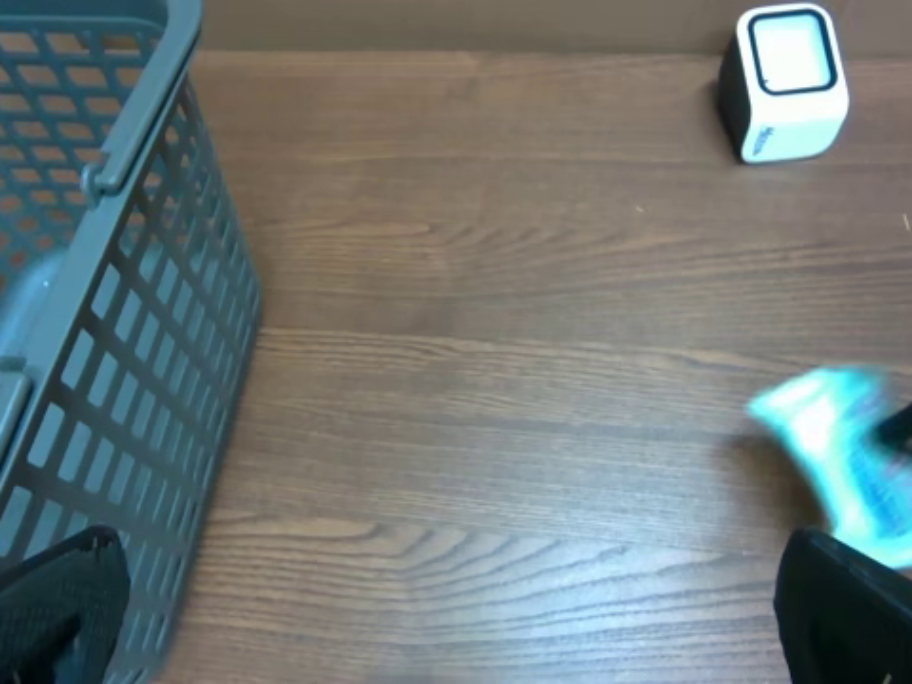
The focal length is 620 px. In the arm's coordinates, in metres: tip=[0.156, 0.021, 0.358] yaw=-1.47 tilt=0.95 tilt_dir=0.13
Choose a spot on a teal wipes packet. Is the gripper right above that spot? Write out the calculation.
Teal wipes packet: pixel (897, 513)
Spot straight below the gripper: (458, 649)
Offset right in the image ≈ 0.269 m
Offset up in the image ≈ 0.073 m
Image right, in the arm's axes = (cos(yaw), sin(yaw)) = (cos(-1.47), sin(-1.47)) = (0.101, -0.995)
Image up, in the arm's axes = (-sin(yaw), cos(yaw)) = (0.995, 0.101)
Move = offset right × image right + offset up × image up = 0.269 × (0.101, -0.995) + 0.073 × (0.995, 0.101) = (0.100, -0.260) m
Goal = tip + move = (0.156, 0.021) + (0.100, -0.260) = (0.256, -0.239) m
Length of the move = √(0.100² + (-0.260)²) = 0.279 m
Lined up (within 0.02 m)? 0.279 ≥ 0.02, so no
